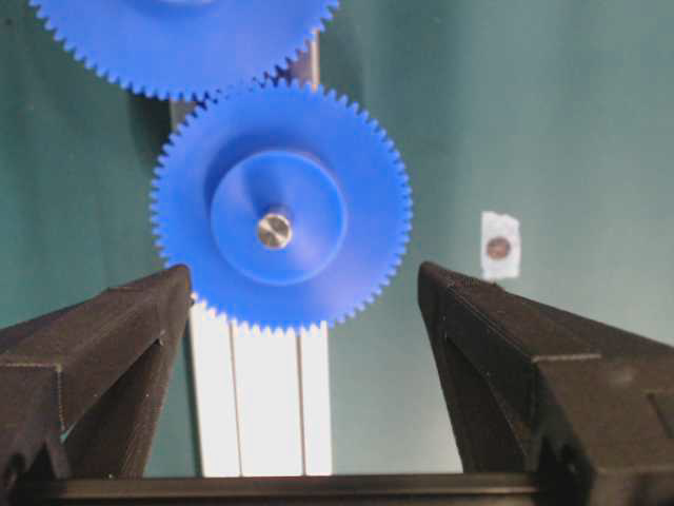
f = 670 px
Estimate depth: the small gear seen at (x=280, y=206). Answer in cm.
Looks like 24.8 cm.
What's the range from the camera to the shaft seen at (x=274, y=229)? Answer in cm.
It's roughly 23.4 cm from the lens.
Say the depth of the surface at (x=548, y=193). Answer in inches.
About 12.2 in from the camera.
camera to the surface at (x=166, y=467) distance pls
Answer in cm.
It's 35.3 cm away.
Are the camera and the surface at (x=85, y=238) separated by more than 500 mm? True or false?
False.
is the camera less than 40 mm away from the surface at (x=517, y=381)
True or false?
False.
